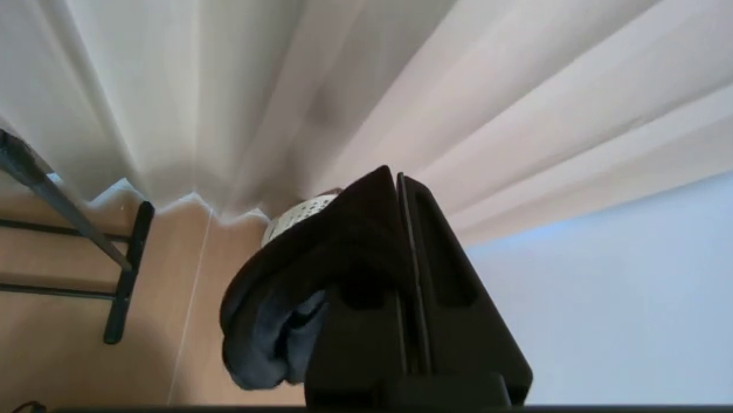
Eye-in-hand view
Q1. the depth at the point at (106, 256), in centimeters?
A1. 107.8

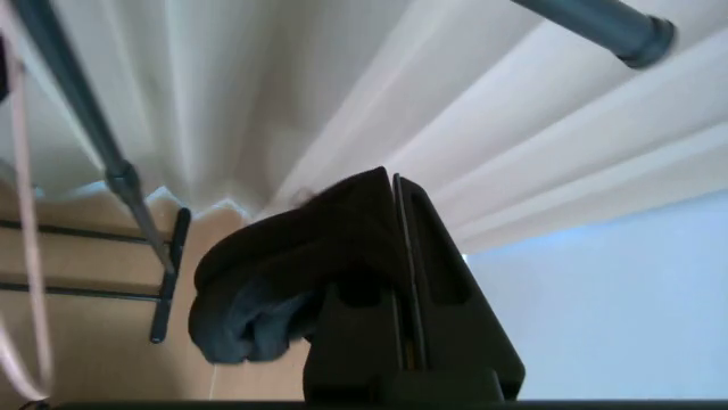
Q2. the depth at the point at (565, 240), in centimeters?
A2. 102.6

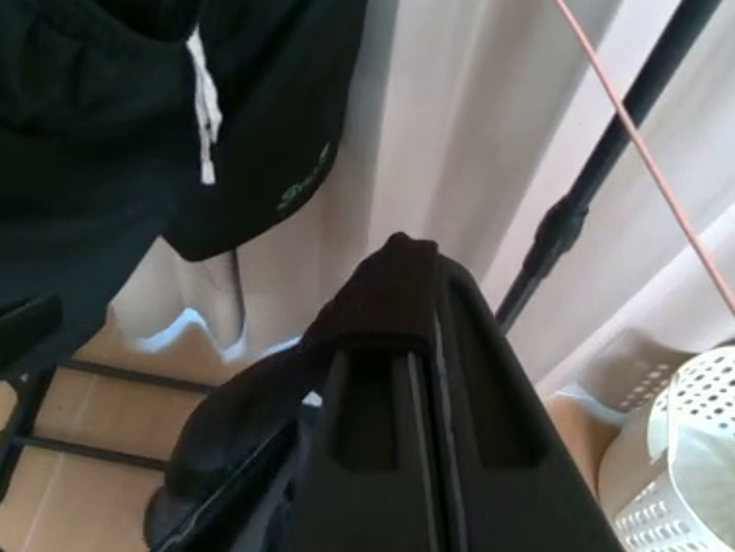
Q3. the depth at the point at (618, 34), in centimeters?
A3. 57.5

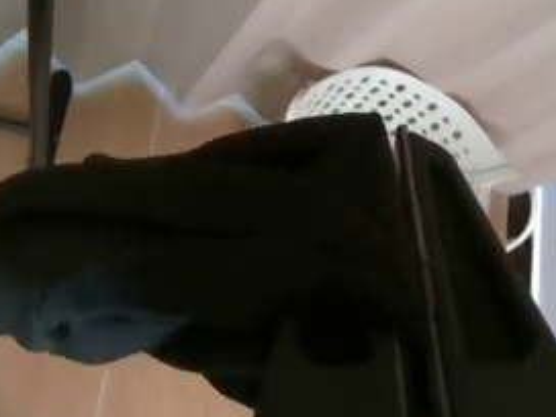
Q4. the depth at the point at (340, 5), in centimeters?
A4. 91.8

